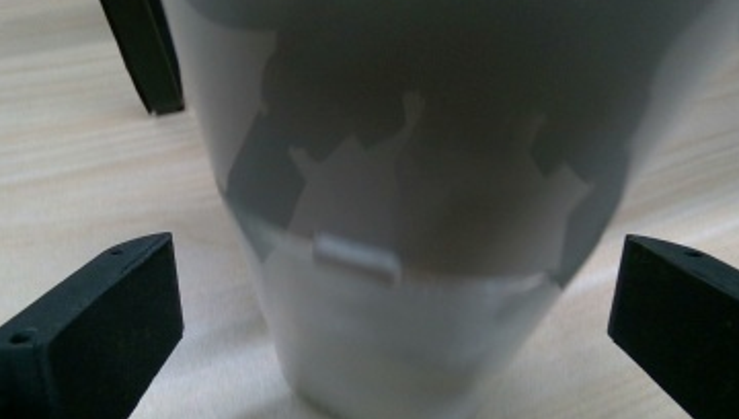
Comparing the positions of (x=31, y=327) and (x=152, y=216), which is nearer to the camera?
(x=31, y=327)

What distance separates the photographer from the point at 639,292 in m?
0.09

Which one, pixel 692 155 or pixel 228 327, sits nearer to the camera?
pixel 228 327

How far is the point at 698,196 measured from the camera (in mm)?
206

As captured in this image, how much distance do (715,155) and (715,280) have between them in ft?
0.63

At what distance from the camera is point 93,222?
0.19 meters

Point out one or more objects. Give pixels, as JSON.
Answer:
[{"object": "cup", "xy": [411, 222]}]

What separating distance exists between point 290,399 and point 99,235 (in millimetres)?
108

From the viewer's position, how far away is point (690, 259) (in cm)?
8.1

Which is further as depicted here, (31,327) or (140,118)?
(140,118)

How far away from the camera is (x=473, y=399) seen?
5.83 inches

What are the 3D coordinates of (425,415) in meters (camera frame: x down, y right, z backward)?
(0.067, 0.018, -0.145)

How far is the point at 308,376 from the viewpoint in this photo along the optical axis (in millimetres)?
152

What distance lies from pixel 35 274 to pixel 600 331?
0.711 feet

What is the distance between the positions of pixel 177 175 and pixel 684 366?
0.654 feet

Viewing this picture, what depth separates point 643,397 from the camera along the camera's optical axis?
149 mm

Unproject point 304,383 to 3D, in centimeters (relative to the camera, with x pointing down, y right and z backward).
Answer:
(6.1, -2.3, -15.5)

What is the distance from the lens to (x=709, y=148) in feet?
0.75
